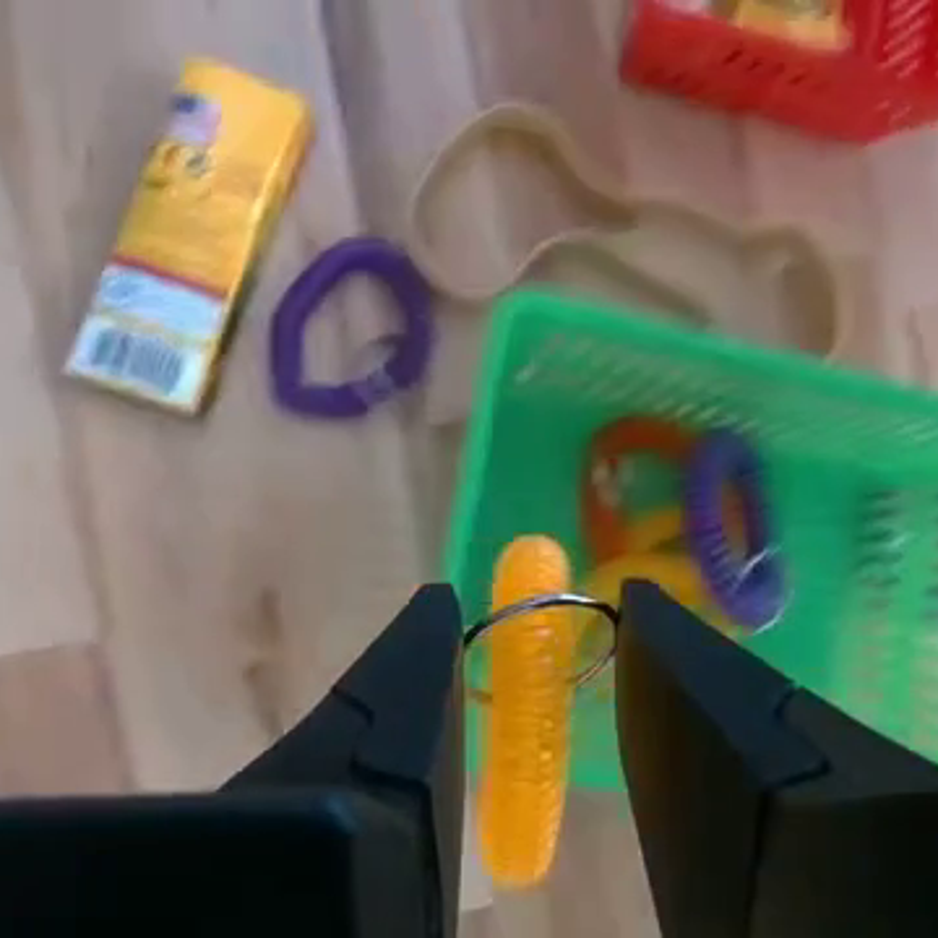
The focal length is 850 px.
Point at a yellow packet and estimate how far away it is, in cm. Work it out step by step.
Location: (217, 181)
Endpoints: (133, 393), (254, 80)
Apparent size = sqrt((254 - 133)^2 + (393 - 80)^2) = 336 px
Real size: about 9.4 cm
Distance = focal length * real size / apparent size = 850 * 9.4 / 336 = 23.8 cm
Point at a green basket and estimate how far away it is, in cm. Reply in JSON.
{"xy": [900, 465], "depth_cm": 25.3}
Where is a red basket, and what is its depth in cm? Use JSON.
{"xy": [819, 95], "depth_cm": 25.2}
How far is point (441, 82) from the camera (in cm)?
26.2
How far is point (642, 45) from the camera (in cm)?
24.7
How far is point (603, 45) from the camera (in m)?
0.27
